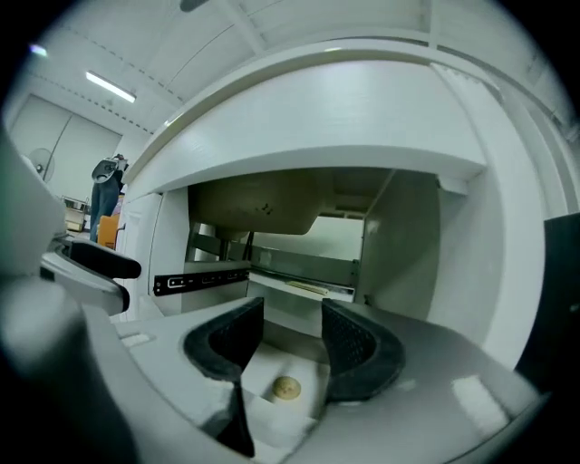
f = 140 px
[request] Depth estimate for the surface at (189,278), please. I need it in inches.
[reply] Roughly 7.5 in
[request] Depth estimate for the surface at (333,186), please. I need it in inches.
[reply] Roughly 11.0 in
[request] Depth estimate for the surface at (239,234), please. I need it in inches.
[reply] Roughly 16.2 in
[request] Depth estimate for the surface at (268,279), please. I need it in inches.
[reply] Roughly 24.5 in
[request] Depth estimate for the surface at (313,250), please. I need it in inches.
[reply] Roughly 25.3 in
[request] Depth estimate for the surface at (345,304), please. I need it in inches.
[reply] Roughly 3.3 in
